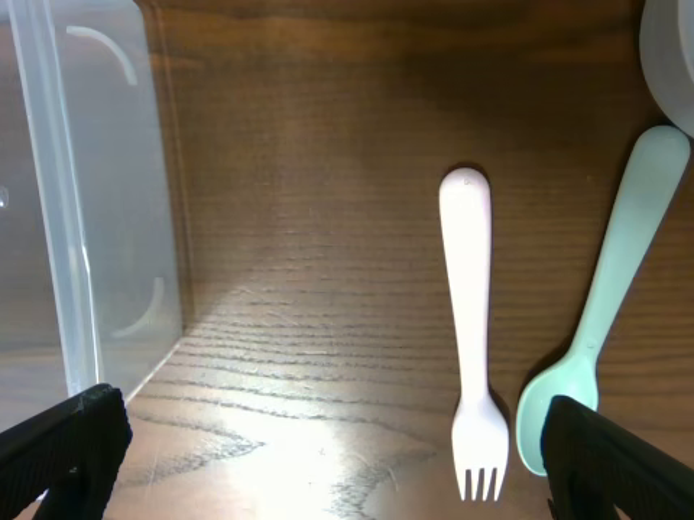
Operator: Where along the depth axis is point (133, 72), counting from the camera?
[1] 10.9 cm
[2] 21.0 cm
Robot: [2] 21.0 cm
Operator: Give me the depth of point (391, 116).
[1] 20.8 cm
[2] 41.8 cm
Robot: [1] 20.8 cm
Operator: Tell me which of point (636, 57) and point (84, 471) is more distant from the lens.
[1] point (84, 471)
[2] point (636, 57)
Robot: [2] point (636, 57)
